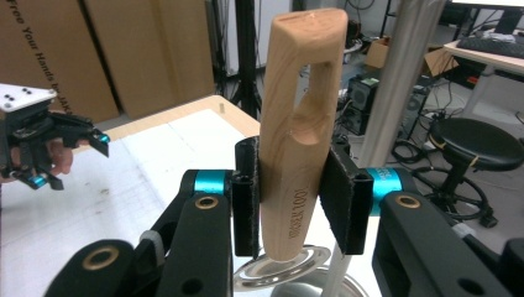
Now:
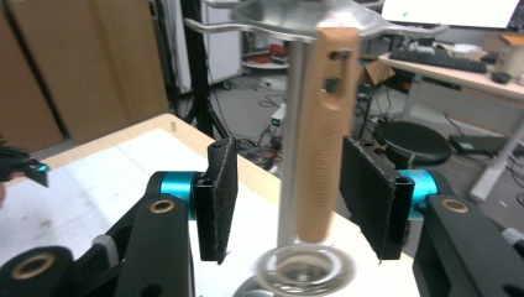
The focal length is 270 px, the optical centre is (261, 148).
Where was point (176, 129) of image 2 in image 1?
[224, 110]
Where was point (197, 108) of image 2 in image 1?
[242, 91]
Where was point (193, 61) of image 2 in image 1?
[242, 43]
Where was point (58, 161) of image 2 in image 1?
[116, 134]
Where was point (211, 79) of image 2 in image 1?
[259, 63]
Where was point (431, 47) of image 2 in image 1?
[512, 35]
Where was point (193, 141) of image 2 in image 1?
[240, 124]
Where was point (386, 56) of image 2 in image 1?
[453, 44]
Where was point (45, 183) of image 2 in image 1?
[106, 153]
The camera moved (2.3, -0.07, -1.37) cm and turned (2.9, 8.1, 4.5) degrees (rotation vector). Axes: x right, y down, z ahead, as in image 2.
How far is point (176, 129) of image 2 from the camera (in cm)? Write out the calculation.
Same point in image 1: (224, 110)
Lens distortion: small
With the camera's turn undone = (224, 110) rotated by (-2.9, -8.1, -4.5) degrees = (182, 128)
Parallax in x = 182 − 176 = 6 px, too small to triangulate
Estimated depth ≈ 83.0 cm
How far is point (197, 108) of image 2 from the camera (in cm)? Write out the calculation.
Same point in image 1: (242, 91)
Lens distortion: small
With the camera's turn undone = (242, 91) rotated by (-2.9, -8.1, -4.5) degrees = (199, 107)
Parallax in x = 199 − 197 = 2 px, too small to triangulate
Estimated depth ≈ 166.5 cm
